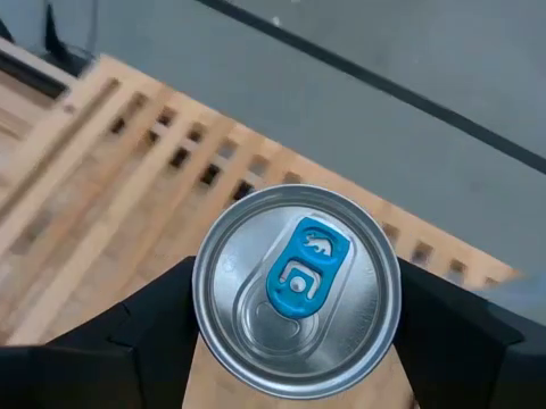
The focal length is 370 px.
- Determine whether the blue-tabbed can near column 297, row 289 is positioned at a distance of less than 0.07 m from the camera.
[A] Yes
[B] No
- [B] No
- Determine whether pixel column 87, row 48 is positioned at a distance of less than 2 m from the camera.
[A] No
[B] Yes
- [B] Yes
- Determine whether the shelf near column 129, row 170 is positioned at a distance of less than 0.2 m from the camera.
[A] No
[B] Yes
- [A] No
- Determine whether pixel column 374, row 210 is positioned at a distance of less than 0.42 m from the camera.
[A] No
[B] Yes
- [B] Yes
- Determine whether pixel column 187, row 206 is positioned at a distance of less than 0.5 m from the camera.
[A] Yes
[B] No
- [A] Yes
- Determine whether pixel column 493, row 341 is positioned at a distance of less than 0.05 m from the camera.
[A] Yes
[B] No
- [B] No
